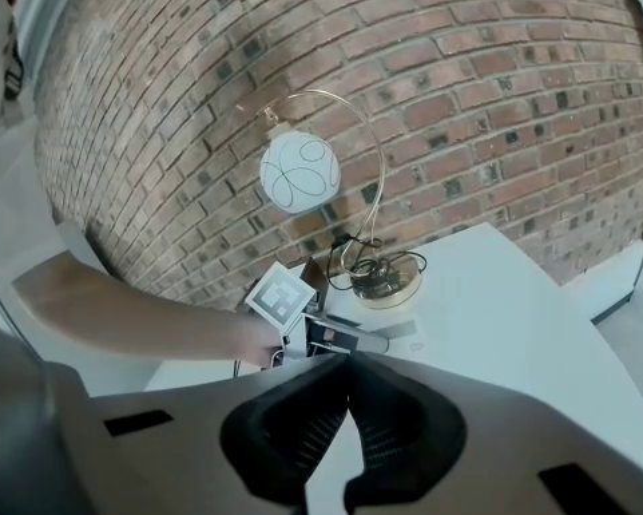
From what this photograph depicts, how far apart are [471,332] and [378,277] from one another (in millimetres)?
196

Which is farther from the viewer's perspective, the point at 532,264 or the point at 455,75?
the point at 455,75

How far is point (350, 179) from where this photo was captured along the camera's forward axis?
1.387 ft

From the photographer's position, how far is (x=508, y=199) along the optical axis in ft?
1.162

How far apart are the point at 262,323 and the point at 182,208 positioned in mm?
513

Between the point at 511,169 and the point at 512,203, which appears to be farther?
the point at 512,203

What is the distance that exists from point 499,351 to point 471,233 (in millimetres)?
303

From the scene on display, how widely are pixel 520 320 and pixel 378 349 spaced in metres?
0.208

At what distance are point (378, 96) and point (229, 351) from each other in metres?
0.496

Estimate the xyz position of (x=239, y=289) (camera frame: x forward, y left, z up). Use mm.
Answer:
(679, 281, -110)

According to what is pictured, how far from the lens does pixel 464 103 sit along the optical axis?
28.3cm

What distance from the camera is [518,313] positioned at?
0.202 m

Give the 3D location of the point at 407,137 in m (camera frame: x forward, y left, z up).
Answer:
(0.350, -0.169, 0.249)

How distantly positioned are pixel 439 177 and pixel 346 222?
0.239 meters

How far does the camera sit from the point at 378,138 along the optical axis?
0.364 m

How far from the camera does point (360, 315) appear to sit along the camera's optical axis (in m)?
0.395

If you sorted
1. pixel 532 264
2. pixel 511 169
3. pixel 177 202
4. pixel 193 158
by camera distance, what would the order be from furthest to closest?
pixel 177 202 > pixel 193 158 > pixel 511 169 > pixel 532 264

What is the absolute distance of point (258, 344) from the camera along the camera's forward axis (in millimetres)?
247

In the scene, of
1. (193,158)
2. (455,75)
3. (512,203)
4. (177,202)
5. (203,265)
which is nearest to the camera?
(455,75)

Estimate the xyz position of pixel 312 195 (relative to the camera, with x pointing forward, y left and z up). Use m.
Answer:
(0.297, 0.015, 0.092)

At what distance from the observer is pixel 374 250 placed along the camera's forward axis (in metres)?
0.498

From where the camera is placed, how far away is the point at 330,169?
0.290 meters

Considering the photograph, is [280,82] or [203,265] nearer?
[280,82]
